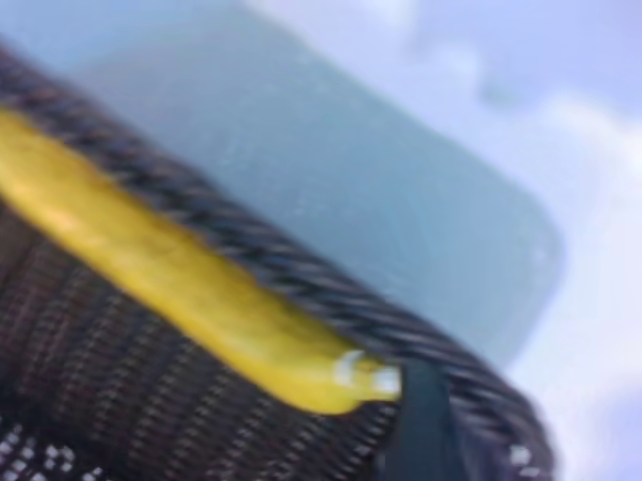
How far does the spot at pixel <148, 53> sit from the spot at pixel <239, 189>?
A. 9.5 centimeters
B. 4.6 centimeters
A
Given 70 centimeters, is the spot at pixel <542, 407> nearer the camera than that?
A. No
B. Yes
B
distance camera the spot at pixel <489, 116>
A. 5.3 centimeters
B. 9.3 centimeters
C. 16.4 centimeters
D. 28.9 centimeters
D
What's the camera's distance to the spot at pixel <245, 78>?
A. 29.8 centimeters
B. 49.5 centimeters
A
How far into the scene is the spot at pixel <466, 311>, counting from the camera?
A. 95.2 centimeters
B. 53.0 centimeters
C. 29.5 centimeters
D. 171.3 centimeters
C
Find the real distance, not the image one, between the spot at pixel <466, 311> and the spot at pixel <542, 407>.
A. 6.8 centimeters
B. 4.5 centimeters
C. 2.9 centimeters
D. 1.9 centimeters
A
